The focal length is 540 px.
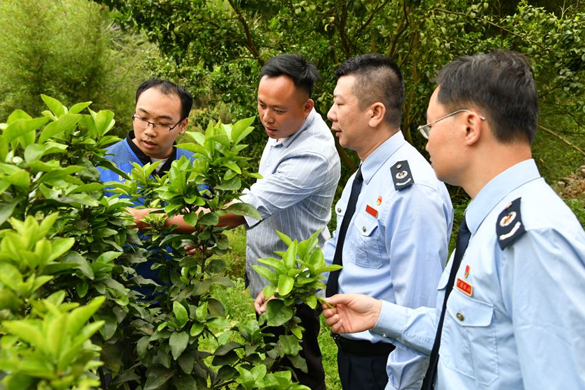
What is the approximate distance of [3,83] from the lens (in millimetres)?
12403

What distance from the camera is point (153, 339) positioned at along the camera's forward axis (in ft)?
5.51

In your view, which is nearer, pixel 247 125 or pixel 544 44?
pixel 247 125

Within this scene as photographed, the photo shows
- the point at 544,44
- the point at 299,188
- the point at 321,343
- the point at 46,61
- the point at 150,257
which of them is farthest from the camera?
the point at 46,61

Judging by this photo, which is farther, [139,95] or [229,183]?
[139,95]

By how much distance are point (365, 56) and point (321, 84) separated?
343 cm

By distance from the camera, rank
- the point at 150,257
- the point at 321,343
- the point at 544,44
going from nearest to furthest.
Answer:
the point at 150,257 → the point at 321,343 → the point at 544,44

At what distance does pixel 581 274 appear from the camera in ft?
3.98

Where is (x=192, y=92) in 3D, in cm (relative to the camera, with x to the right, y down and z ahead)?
(-123, -126, 665)

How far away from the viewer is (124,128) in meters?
13.6

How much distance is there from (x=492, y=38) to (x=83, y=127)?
5716mm

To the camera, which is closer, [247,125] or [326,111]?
[247,125]

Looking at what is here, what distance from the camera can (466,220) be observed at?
1.63 meters

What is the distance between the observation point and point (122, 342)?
1.85m

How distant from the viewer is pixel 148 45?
14.5m

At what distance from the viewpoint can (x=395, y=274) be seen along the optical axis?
210 cm

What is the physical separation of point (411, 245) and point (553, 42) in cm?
422

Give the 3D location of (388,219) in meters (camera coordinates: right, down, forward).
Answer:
(0.38, 0.10, 2.14)

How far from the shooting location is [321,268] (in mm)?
1692

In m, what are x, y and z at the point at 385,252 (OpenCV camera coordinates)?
(0.38, 0.23, 2.20)

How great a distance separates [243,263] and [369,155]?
467 centimetres

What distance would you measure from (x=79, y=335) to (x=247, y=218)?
1537 mm

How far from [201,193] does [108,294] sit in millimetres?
494
